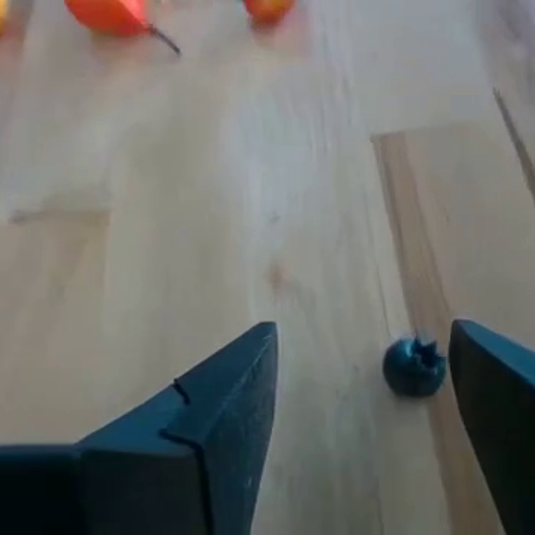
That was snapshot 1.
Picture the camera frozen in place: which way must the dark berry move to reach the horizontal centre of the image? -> left
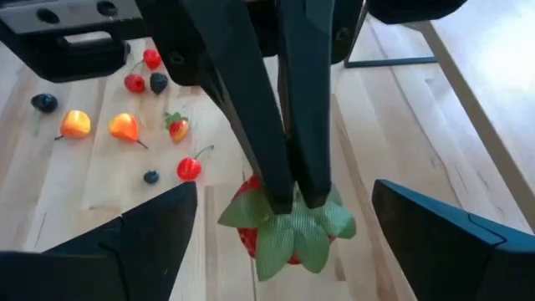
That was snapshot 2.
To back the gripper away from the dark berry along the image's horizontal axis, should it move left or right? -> right
